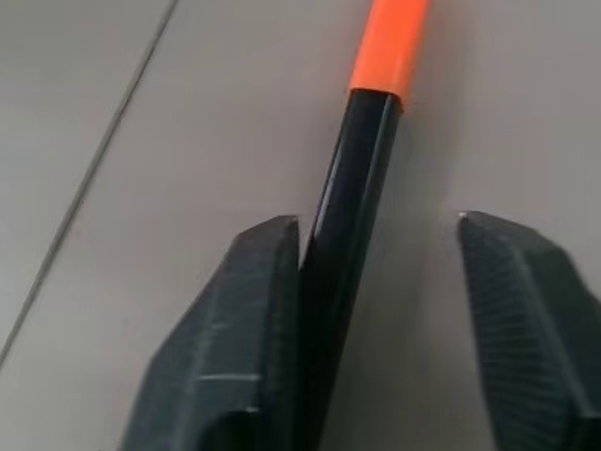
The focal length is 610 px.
The scene depth at pixel column 300, row 239 is 11 cm.
The range from the camera to pixel column 402, row 130 is 11 cm.
The distance between the lens and pixel column 505, row 303 is 8 cm.
The direct distance between pixel column 268, row 279 and pixel column 14, row 395 works out to 7 cm.
